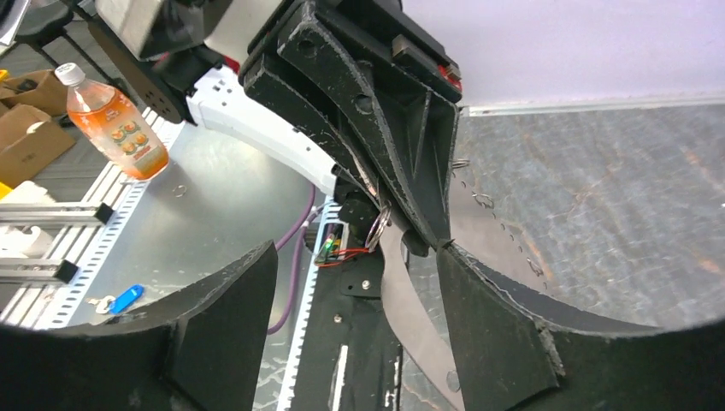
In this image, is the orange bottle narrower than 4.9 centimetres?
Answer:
no
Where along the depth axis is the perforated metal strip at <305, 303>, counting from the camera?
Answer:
46 centimetres
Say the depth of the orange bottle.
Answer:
55 centimetres
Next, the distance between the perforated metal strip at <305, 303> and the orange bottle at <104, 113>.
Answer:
42 centimetres
